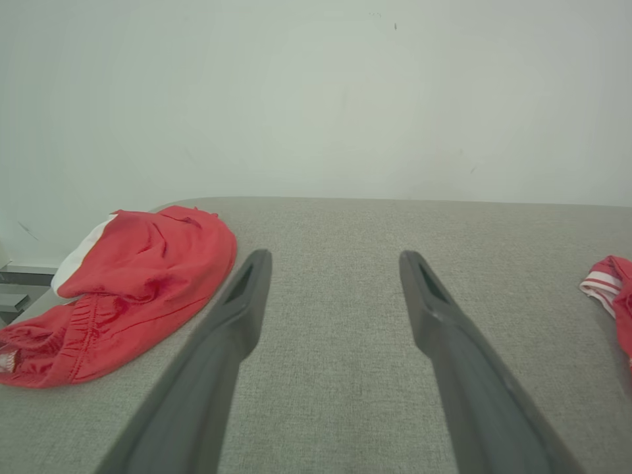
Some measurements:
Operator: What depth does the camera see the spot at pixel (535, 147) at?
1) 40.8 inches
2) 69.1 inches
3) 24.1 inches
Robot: 3
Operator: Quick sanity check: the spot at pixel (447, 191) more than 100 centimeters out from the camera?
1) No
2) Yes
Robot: 1
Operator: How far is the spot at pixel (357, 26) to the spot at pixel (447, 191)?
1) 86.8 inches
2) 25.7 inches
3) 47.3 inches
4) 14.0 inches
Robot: 4
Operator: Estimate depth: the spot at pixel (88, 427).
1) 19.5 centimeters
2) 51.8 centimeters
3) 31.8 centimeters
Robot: 1
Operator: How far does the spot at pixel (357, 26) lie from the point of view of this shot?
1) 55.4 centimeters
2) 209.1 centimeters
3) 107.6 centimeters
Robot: 1
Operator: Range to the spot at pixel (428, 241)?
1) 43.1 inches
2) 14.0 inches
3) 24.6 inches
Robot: 2
